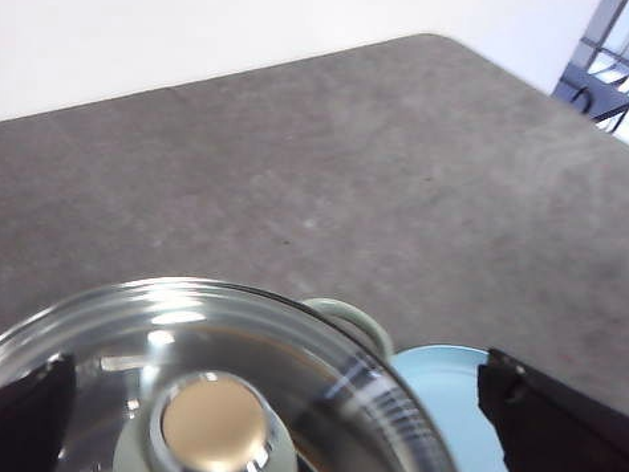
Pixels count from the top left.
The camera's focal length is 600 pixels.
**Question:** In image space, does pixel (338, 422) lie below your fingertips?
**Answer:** Yes

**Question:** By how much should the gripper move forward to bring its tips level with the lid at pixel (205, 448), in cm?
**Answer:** About 6.0 cm

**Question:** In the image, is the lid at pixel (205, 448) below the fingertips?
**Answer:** Yes

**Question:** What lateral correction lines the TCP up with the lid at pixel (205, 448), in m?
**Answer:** 0.027 m left

